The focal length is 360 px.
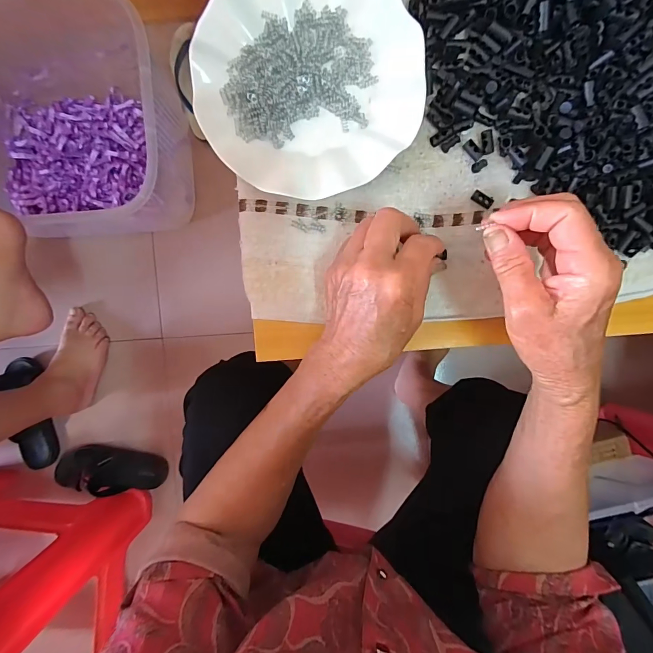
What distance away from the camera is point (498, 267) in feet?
0.82

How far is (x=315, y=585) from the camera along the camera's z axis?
0.30 metres

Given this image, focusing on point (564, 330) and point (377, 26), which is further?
point (377, 26)

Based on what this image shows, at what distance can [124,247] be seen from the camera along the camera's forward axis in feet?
2.66

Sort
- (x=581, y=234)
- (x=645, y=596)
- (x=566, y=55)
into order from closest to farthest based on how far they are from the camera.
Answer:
(x=581, y=234) < (x=566, y=55) < (x=645, y=596)

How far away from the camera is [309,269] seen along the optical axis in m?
0.33

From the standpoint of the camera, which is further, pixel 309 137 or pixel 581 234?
pixel 309 137

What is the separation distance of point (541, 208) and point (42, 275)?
1.02m

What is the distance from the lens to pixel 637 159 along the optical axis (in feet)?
0.93

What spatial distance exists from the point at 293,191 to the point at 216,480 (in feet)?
0.85

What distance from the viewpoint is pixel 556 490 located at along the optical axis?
27.8 centimetres

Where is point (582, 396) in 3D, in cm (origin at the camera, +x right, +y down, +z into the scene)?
(17.3, 4.7, 24.6)

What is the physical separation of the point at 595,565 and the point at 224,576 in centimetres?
30.4

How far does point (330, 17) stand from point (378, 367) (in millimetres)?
289

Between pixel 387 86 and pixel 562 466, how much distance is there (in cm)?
33.1

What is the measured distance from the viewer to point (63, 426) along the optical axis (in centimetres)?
86.7

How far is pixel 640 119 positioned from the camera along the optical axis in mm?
268

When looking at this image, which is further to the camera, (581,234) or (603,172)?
(603,172)

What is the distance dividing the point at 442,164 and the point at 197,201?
636 mm

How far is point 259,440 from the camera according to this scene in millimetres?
315

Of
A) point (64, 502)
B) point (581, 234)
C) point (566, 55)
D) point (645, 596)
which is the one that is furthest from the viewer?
point (64, 502)

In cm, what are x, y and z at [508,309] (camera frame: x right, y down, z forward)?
(12.1, -1.2, 24.3)

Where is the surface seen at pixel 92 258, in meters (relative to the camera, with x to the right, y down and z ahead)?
(-0.523, -0.152, 0.815)
